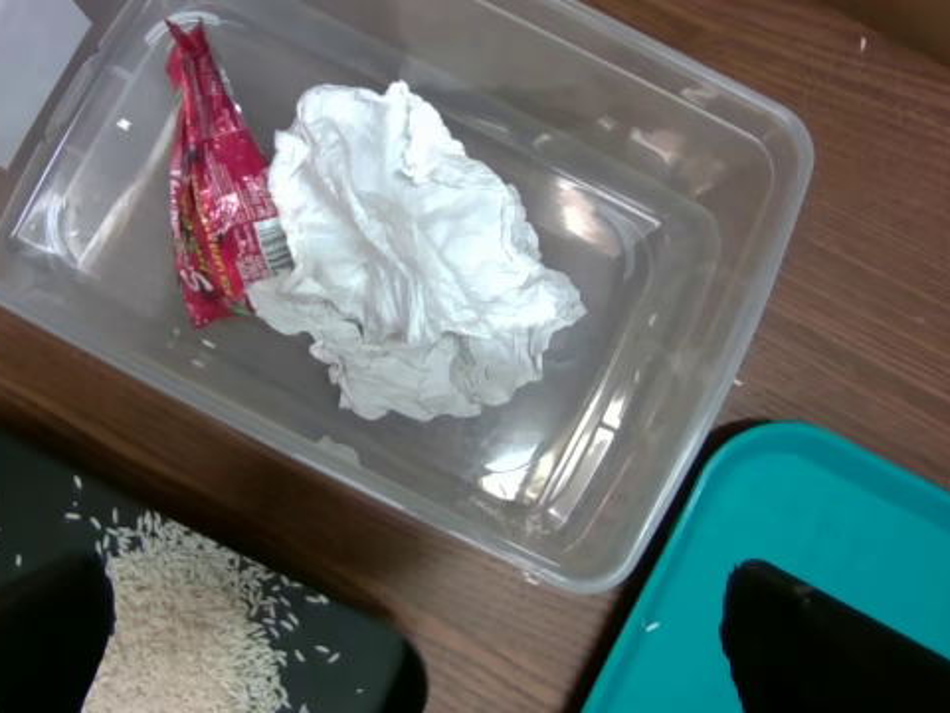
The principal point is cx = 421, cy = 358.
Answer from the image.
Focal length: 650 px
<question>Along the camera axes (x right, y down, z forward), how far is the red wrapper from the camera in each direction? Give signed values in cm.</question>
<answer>(-8.9, -6.0, 29.7)</answer>
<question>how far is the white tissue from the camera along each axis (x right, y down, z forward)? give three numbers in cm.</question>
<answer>(0.4, -2.4, 28.7)</answer>
